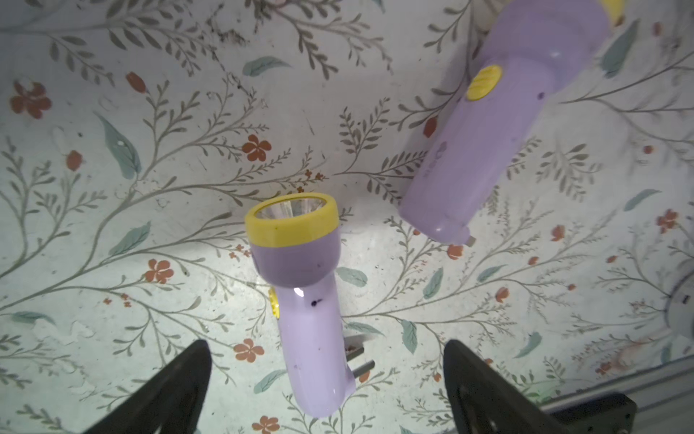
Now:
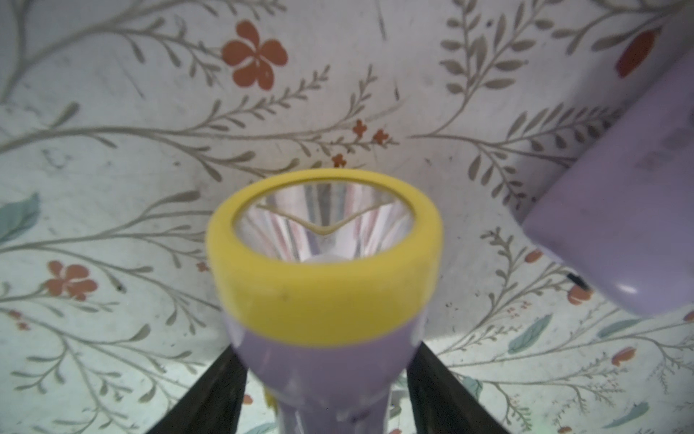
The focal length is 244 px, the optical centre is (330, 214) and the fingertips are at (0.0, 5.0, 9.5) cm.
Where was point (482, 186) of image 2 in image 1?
[376, 194]
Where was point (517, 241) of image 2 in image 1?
[404, 223]
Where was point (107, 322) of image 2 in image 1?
[176, 297]
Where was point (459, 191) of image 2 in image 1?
[365, 198]
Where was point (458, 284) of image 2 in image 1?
[379, 252]
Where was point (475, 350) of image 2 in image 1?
[402, 298]
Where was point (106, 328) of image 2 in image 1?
[175, 301]
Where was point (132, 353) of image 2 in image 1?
[188, 318]
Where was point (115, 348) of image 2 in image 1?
[179, 315]
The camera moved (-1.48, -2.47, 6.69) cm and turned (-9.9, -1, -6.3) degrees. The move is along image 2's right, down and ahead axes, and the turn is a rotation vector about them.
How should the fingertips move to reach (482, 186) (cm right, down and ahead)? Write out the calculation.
Same point in image 1: (376, 194)
Lens distortion: small
Corrected for the turn = (376, 194) rotated by (9.9, 1, 6.3) degrees = (386, 156)
Parallax in x = 386 − 482 = -96 px
Pixels from centre = 386 − 330 = 56 px
Depth = (focal length × move right − pixels from centre × move ahead) ÷ parallax = (244 × (-1.48) − 56 × 6.69) ÷ (-96) = (-361.12 − 374.64) ÷ (-96) = -735.76 ÷ (-96) = 7.7 cm
Right of the camera = (x − centre x) × depth ÷ focal length = (482 − 330) × 7.7 ÷ 244 = 4.8 cm
Down from the camera = (y − centre y) × depth ÷ focal length = (186 − 214) × 7.7 ÷ 244 = -0.9 cm
Offset = (right, down, depth) − fingertips = (4.8, -0.9, 7.7) − (0.0, 5.0, 9.5) = (4.8, -5.9, -1.8) cm
If I closed now, would that point be between the fingertips? no
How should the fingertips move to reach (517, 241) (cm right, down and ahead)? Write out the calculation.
Same point in image 1: (404, 223)
Lens distortion: small
Corrected for the turn = (404, 223) rotated by (9.9, 1, 6.3) degrees = (410, 189)
Parallax in x = 410 − 517 = -107 px
Pixels from centre = 410 − 330 = 80 px
Depth = (focal length × move right − pixels from centre × move ahead) ÷ parallax = (244 × (-1.48) − 80 × 6.69) ÷ (-107) = (-361.12 − 535.2) ÷ (-107) = -896.32 ÷ (-107) = 8.4 cm
Right of the camera = (x − centre x) × depth ÷ focal length = (517 − 330) × 8.4 ÷ 244 = 6.4 cm
Down from the camera = (y − centre y) × depth ÷ focal length = (241 − 214) × 8.4 ÷ 244 = 0.9 cm
Offset = (right, down, depth) − fingertips = (6.4, 0.9, 8.4) − (0.0, 5.0, 9.5) = (6.4, -4.1, -1.1) cm
If I closed now, would that point be between the fingertips? no
